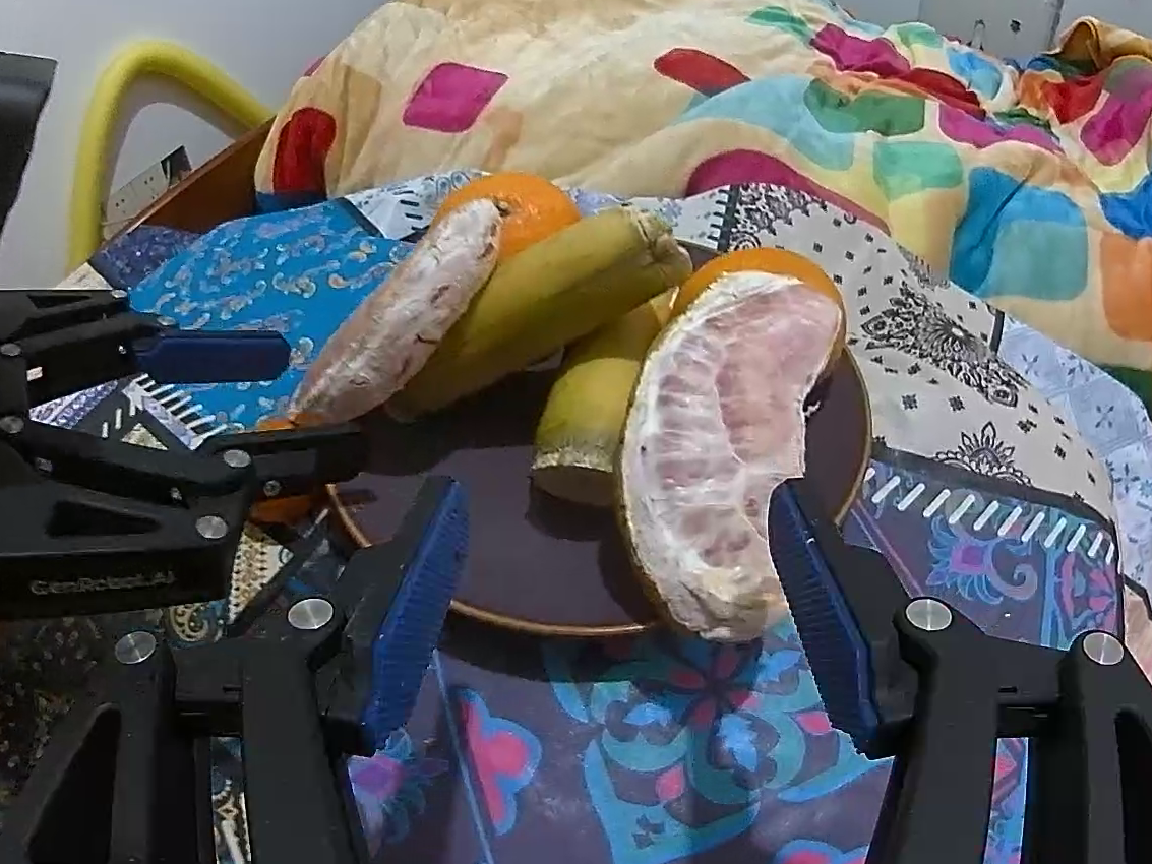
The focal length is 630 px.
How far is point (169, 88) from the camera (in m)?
0.99
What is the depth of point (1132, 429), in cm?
33.2
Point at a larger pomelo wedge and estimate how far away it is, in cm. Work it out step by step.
Location: (714, 425)
Edge pixels: (626, 434), (804, 469)
Span in the image = √((804 - 626)² + (469 - 434)²) = 181 px
True span ≈ 4.8 cm
Depth = focal length · true span / span in the image = 630 · 4.8 / 181 = 16.7 cm
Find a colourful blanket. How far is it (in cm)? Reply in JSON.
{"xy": [1092, 190], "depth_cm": 44.8}
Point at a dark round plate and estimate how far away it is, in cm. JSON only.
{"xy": [550, 566], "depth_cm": 18.0}
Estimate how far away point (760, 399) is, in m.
0.17
